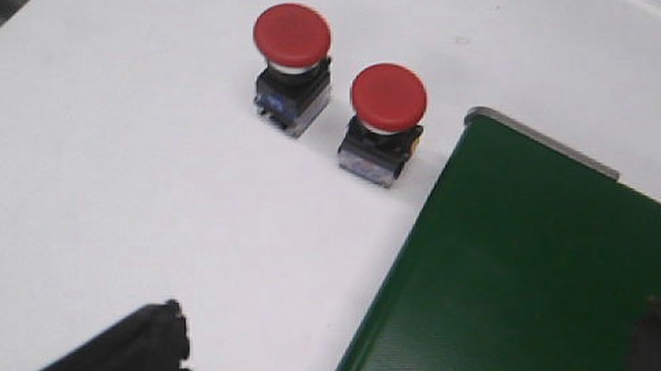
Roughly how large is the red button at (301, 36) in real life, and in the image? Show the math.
Actual size ≈ 3.7 cm
Edge pixels: (254, 36), (329, 36)
Size in pixels = 329 - 254 = 75 px
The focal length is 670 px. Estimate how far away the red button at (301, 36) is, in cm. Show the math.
Depth = focal length · actual size / size in pixels = 670 · 3.7 / 75 = 33.1 cm
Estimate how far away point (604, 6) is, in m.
0.473
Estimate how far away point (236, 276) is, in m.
0.355
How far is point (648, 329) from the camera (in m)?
0.105
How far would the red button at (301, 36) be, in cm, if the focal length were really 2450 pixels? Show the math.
Depth = focal length · actual size / size in pixels = 2450 · 3.7 / 75 = 120.9 cm
